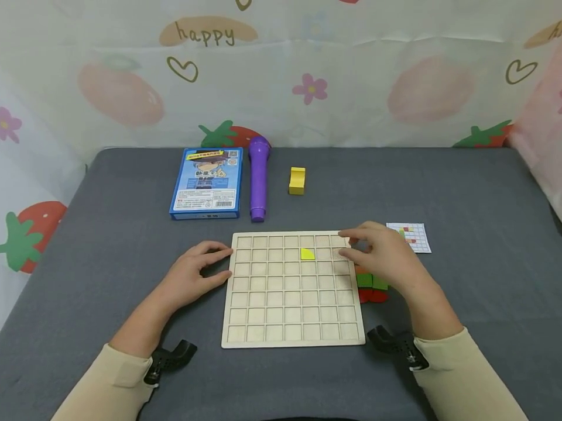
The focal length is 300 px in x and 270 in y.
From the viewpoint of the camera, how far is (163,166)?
0.73 metres

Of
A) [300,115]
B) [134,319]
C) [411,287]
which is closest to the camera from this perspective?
[411,287]

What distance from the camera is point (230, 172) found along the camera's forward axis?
64.7cm

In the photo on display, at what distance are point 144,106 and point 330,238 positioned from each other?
48.8 centimetres

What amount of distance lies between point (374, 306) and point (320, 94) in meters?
0.46

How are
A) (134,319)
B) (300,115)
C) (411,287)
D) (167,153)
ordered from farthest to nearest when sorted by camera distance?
1. (167,153)
2. (300,115)
3. (134,319)
4. (411,287)

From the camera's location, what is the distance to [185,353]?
444 millimetres

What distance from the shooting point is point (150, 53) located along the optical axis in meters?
0.53

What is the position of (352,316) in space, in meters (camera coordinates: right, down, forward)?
(0.117, 0.193, 0.486)

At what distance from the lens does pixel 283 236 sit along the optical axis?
58.0 cm

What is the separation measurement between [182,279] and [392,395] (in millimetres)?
356

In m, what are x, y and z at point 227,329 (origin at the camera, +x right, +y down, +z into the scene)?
(-0.084, 0.210, 0.483)

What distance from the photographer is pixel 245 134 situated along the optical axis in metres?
0.71

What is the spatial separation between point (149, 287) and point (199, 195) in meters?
0.21

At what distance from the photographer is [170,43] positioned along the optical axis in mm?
513

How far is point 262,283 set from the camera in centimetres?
52.6

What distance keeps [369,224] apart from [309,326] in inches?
8.15

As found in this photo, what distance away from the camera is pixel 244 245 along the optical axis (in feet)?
1.87

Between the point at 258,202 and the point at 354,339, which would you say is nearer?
the point at 354,339

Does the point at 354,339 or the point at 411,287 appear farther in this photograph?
the point at 354,339

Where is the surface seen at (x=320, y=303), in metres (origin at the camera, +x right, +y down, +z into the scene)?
(0.067, 0.174, 0.502)

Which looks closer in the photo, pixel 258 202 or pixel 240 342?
pixel 240 342

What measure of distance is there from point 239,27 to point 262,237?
397 mm
